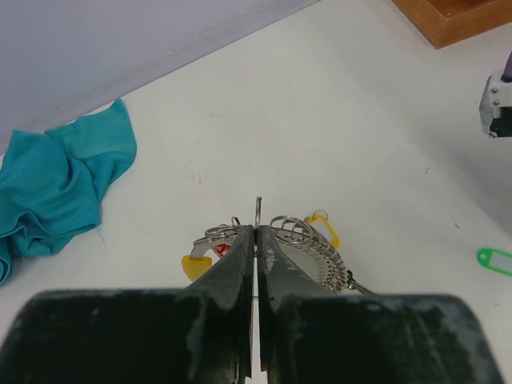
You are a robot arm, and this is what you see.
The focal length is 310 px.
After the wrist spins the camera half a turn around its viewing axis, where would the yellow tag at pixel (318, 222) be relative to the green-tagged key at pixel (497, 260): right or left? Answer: Right
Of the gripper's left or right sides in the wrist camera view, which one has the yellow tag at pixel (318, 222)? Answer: Right
